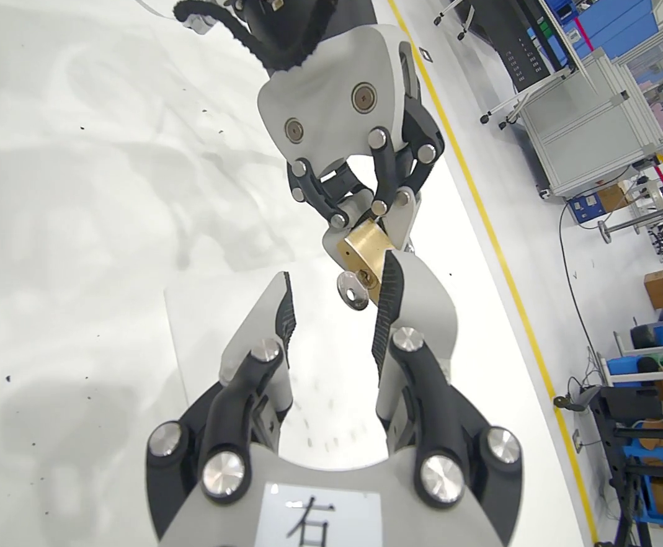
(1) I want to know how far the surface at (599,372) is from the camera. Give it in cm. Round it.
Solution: Somewhere near 223 cm.
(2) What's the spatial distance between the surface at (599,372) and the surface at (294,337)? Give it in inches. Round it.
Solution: My estimate is 117 in.
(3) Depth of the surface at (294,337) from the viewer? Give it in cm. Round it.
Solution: That's 25 cm.
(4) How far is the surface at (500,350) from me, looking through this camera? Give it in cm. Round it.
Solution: About 40 cm.
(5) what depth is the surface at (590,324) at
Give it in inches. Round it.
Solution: Its depth is about 95 in.
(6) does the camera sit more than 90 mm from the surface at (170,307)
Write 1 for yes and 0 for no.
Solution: 1
